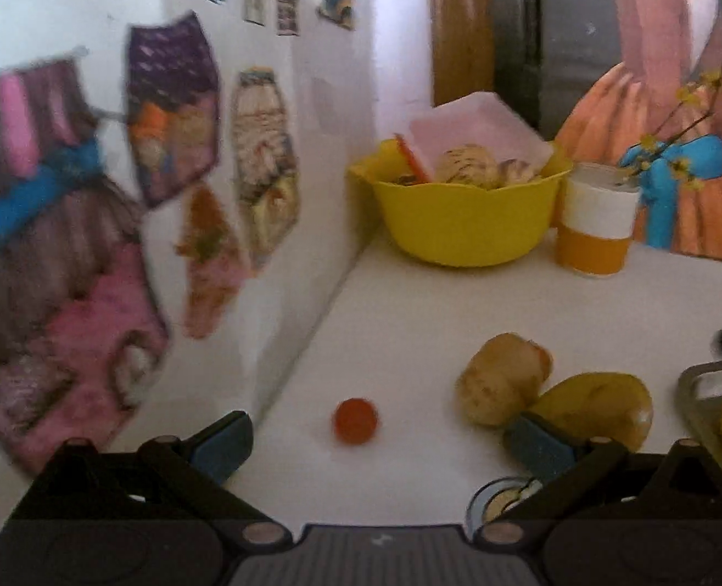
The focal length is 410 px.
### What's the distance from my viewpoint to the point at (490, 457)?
18.7 cm

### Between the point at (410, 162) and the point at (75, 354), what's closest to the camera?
the point at (75, 354)

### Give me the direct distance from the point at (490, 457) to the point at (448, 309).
14.9 cm

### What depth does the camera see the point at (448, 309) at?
31.8 cm

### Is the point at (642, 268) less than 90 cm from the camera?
yes

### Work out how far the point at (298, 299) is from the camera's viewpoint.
26.7 cm

